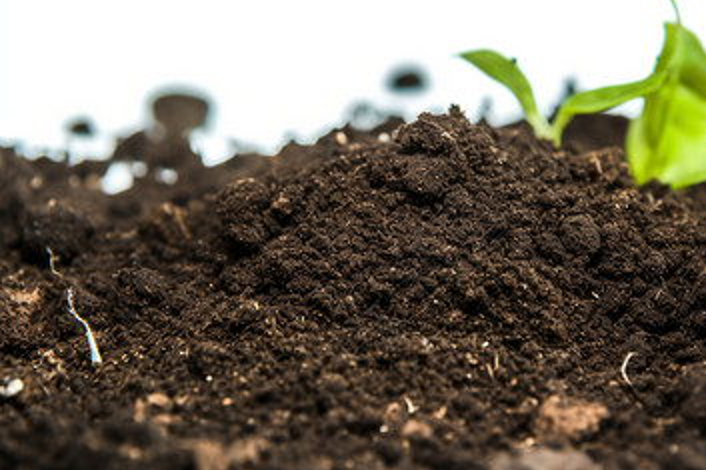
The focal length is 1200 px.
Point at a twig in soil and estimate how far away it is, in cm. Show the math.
Location: (75, 313)
Endpoints: (47, 249), (99, 363)
Span in the image = √((99 − 47)² + (363 − 249)²) = 125 px
Actual span ≈ 1.7 cm
Distance = focal length × actual span / span in the image = 1200 × 1.7 / 125 = 16.3 cm
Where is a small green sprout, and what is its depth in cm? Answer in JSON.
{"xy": [669, 121], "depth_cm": 19.7}
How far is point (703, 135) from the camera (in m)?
0.197
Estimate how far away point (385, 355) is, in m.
0.154
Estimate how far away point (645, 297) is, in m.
0.168
